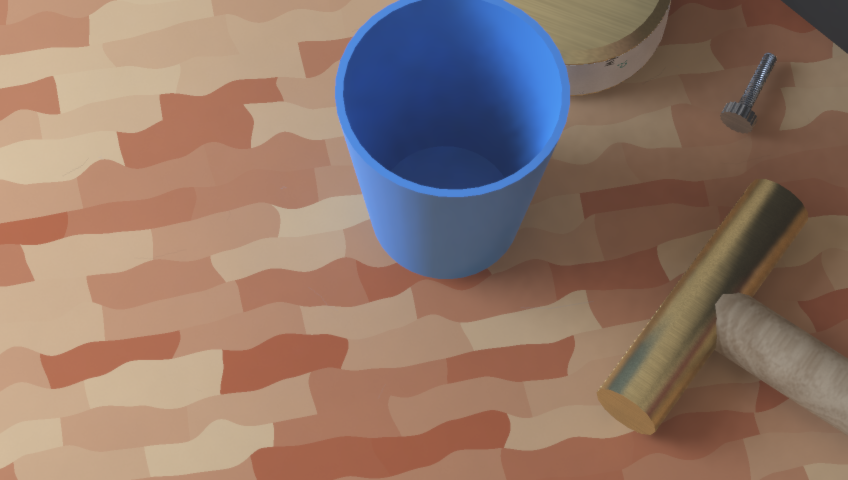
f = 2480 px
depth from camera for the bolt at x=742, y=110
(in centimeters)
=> 100.1
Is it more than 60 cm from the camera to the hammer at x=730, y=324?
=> Yes
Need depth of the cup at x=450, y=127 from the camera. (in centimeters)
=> 99.2
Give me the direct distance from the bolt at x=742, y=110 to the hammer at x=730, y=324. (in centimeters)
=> 9.9
